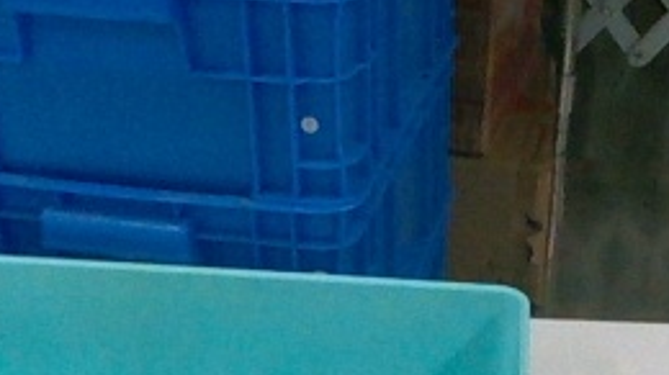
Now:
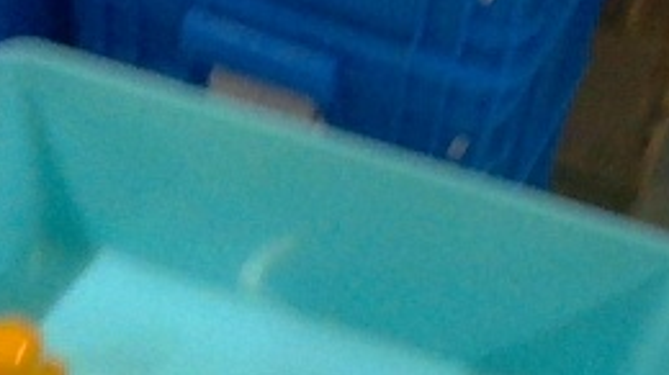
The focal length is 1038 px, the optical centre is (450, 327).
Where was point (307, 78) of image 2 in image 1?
[163, 243]
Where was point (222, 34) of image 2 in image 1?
[77, 224]
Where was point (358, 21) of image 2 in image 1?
[202, 183]
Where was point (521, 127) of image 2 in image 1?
[383, 250]
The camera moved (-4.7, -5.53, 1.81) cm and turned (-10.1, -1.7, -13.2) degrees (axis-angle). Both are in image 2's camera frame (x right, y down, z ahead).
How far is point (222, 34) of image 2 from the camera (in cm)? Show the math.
Same point in image 1: (77, 224)
Lens distortion: small
Without the rotation = (77, 224) rotated by (10.1, 1.7, 13.2) degrees = (152, -45)
Shift in y = -45 − 34 = -79 px
Pixels from centre = -45 − 327 = -372 px
Depth = (focal length × move down − pixels from centre × move ahead) / shift = (1038 × (-5.53) − (-372) × 1.81) / (-79) = (-5740.14 − (-673.32)) / (-79) = -5066.82 / (-79) = 64.1 cm
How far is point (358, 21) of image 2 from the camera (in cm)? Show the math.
Same point in image 1: (202, 183)
Lens distortion: small
Without the rotation = (202, 183) rotated by (10.1, 1.7, 13.2) degrees = (286, -60)
Shift in y = -60 − 21 = -81 px
Pixels from centre = -60 − 327 = -387 px
Depth = (focal length × move down − pixels from centre × move ahead) / shift = (1038 × (-5.53) − (-387) × 1.81) / (-81) = (-5740.14 − (-700.47)) / (-81) = -5039.67 / (-81) = 62.2 cm
